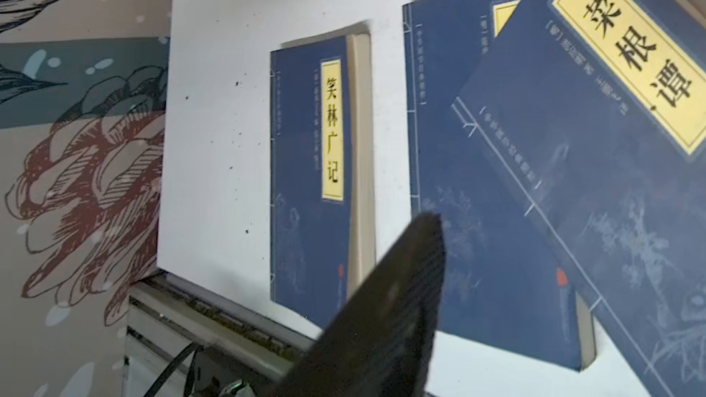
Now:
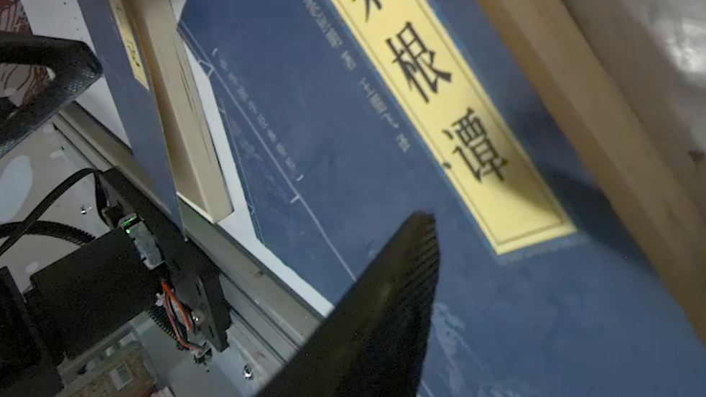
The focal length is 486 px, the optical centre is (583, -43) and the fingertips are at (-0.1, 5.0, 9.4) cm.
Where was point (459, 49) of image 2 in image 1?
[661, 27]
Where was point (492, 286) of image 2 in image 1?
[684, 183]
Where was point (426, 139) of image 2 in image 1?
[639, 97]
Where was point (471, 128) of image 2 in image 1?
[668, 72]
